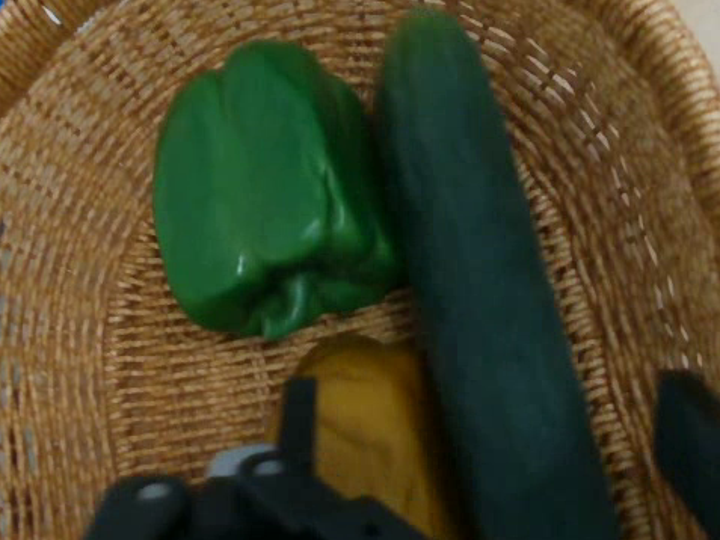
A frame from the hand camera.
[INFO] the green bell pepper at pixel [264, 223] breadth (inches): 2.9
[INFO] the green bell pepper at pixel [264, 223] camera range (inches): 10.5
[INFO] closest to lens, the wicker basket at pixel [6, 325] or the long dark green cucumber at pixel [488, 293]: long dark green cucumber
